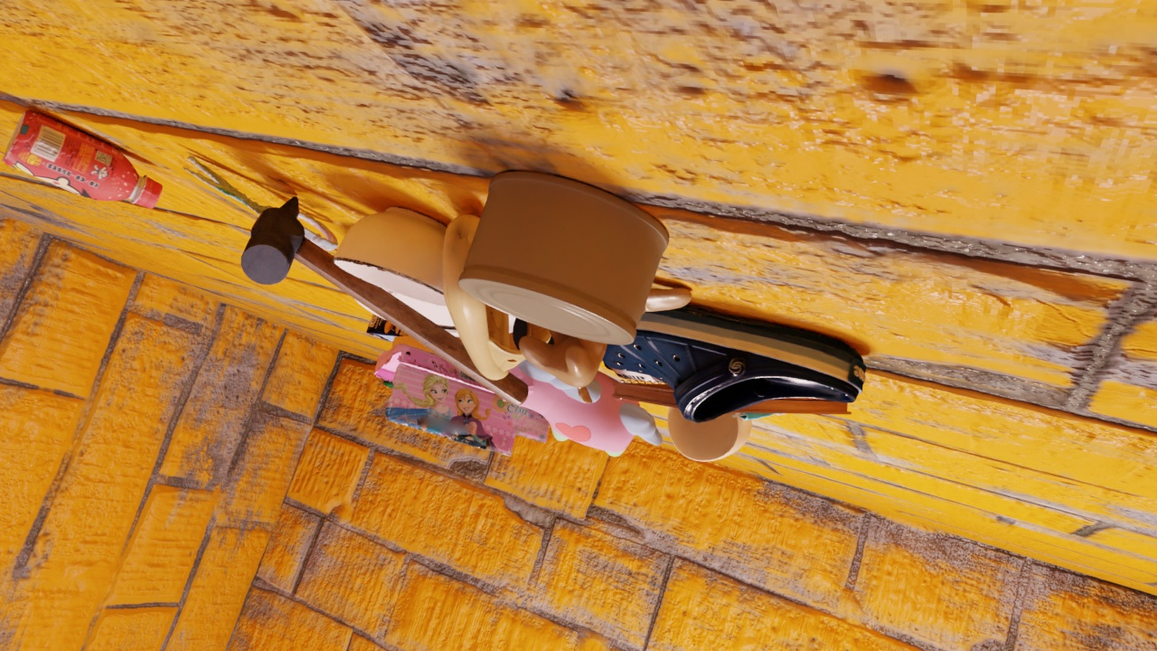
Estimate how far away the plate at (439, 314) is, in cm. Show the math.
Edges: (372, 324), (527, 325)
Actual size ≈ 17.1 cm
Size in pixels = √((527 - 372)² + (325 - 324)²) = 155 px
Focal length ≈ 830 px
Distance = focal length × actual size / size in pixels = 830 × 17.1 / 155 = 91.6 cm
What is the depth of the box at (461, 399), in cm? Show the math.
Edges: (375, 373), (549, 427)
Actual size ≈ 23.8 cm
Size in pixels = √((549 - 375)² + (427 - 373)²) = 182 px
Distance = focal length × actual size / size in pixels = 830 × 23.8 / 182 = 108.5 cm
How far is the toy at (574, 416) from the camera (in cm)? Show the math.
Edges: (527, 396), (662, 436)
Actual size ≈ 17.5 cm
Size in pixels = √((662 - 527)² + (436 - 396)²) = 141 px
Distance = focal length × actual size / size in pixels = 830 × 17.5 / 141 = 103.0 cm
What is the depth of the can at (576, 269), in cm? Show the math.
Edges: (476, 227), (652, 286)
Actual size ≈ 12.5 cm
Size in pixels = √((652 - 476)² + (286 - 227)²) = 186 px
Distance = focal length × actual size / size in pixels = 830 × 12.5 / 186 = 55.8 cm
